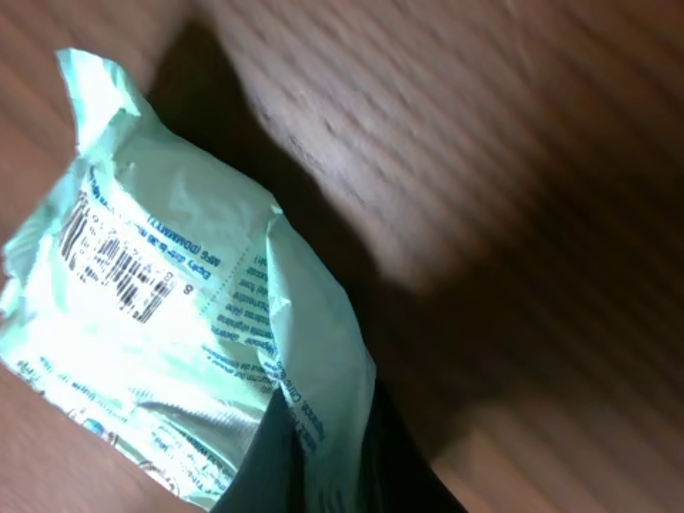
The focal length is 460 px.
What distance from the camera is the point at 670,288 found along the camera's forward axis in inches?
3.08

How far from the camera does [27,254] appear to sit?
96mm

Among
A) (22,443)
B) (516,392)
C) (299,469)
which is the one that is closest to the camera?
(299,469)

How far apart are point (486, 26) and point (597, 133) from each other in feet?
0.077

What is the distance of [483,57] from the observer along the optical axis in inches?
2.82

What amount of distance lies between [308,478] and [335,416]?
1.1 cm

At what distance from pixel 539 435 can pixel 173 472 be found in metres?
0.079

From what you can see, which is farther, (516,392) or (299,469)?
(516,392)

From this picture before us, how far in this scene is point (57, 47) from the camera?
0.300ft

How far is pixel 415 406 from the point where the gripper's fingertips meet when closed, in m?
0.023

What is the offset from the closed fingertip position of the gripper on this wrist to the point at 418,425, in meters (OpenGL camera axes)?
(0.022, -0.004, -0.011)

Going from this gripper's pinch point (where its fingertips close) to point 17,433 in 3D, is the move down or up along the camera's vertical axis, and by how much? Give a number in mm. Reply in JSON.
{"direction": "down", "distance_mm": 30}

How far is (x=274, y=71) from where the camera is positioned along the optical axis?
81mm

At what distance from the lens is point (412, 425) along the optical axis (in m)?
0.106

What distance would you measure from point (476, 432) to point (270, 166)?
72mm

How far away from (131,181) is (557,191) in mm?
72

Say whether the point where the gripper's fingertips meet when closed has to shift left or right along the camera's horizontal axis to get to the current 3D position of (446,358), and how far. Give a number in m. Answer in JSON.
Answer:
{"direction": "right", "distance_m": 0.026}

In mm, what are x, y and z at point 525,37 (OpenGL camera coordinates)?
(27, 32, -69)

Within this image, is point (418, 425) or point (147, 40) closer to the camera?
point (147, 40)

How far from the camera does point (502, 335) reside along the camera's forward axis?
3.56 inches

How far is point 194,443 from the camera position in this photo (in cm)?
9.5

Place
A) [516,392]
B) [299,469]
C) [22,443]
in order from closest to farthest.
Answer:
[299,469] → [516,392] → [22,443]

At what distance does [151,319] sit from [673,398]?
9.7 centimetres

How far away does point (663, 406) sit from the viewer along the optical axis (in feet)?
0.287

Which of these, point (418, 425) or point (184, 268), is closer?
point (184, 268)

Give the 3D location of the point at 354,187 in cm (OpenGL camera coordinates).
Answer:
(0.2, 1.3, -8.6)

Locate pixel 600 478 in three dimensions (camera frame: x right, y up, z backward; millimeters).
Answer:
(54, -46, -98)
